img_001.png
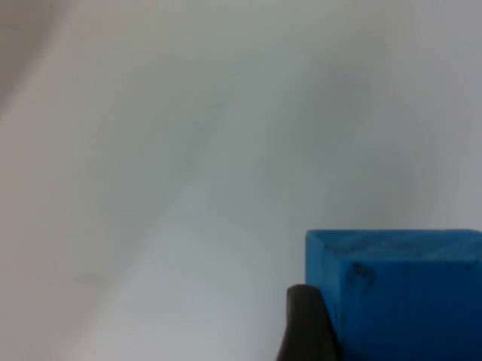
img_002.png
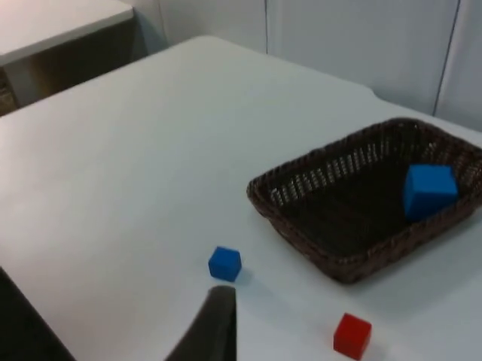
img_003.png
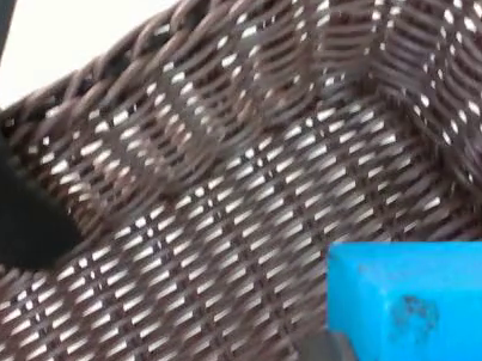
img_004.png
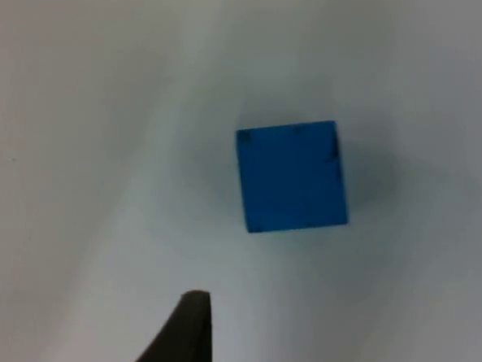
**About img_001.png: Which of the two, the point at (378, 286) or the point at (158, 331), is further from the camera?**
the point at (158, 331)

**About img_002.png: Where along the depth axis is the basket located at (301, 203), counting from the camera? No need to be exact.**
62 cm

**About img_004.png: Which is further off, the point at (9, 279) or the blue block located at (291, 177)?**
the point at (9, 279)

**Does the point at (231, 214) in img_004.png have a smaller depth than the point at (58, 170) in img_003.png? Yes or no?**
no

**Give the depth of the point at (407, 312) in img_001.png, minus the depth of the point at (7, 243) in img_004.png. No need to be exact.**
-19 cm

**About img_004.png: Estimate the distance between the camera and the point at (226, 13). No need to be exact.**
29 cm

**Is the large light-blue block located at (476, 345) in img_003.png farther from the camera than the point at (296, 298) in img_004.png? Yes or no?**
no

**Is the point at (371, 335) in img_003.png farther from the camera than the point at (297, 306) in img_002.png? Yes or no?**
no

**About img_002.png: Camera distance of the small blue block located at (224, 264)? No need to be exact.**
53 cm

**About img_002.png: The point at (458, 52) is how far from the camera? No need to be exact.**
74 cm

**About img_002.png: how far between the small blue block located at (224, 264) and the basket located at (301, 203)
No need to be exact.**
15 cm

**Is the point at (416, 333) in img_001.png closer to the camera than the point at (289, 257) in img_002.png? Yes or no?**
yes

